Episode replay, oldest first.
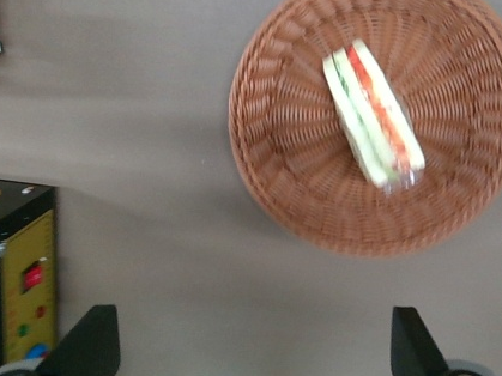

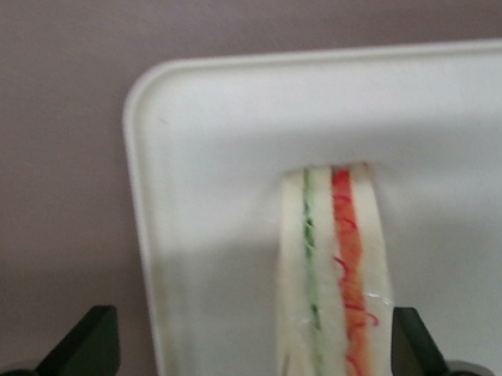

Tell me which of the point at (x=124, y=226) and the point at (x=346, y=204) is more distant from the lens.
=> That would be the point at (x=124, y=226).
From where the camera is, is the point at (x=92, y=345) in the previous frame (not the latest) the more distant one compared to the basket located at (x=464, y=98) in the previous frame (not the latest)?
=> No
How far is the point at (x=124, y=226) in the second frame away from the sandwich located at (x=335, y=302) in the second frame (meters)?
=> That's roughly 0.134 metres.
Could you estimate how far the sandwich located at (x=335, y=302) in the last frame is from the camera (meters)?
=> Roughly 0.213 metres from the viewpoint.
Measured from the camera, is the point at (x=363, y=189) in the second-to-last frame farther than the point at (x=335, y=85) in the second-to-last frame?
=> Yes
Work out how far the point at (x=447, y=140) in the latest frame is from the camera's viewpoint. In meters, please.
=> Approximately 0.248 metres.
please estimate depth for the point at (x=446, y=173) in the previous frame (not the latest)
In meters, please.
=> Looks like 0.490 metres.
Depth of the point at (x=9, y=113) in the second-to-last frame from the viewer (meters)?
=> Approximately 0.542 metres.
